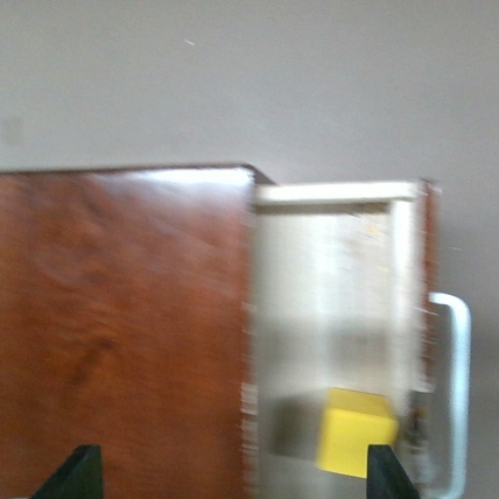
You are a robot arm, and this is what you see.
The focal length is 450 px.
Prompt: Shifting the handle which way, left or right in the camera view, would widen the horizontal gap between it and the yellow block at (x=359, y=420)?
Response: Right.

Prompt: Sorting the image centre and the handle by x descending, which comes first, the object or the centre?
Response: The object.

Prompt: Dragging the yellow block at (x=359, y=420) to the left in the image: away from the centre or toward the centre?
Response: Toward the centre.

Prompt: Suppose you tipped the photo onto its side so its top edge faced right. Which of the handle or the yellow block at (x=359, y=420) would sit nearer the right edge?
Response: The handle.

